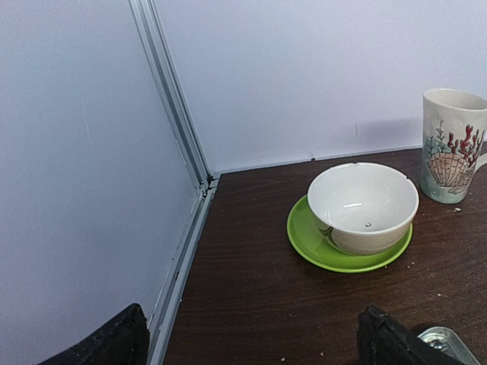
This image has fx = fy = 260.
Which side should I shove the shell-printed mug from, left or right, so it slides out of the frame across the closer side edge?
left
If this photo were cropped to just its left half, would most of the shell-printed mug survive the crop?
no
